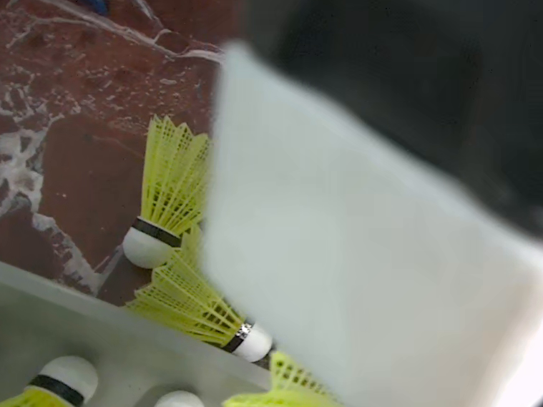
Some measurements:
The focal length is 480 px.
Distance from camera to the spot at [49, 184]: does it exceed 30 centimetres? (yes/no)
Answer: yes
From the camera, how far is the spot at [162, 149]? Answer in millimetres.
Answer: 322 millimetres
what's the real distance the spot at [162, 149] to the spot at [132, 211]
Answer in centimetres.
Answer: 5.3 centimetres
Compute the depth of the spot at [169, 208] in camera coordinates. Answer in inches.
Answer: 12.7 inches
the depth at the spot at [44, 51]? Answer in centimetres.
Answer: 40.1 centimetres
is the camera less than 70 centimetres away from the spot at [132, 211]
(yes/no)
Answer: yes
